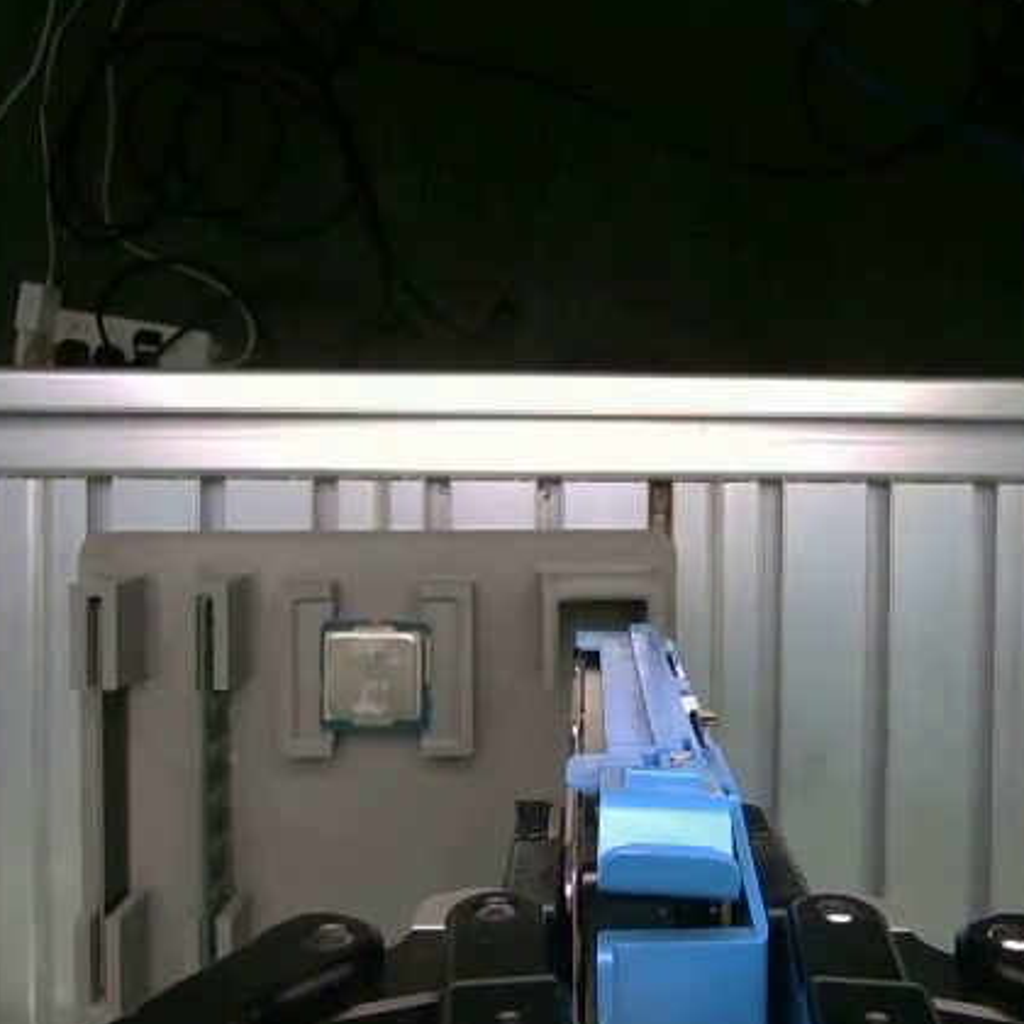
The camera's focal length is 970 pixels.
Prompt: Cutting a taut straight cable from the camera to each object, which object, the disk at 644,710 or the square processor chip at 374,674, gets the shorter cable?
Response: The disk

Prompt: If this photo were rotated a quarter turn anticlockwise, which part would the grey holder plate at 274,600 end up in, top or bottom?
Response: Bottom

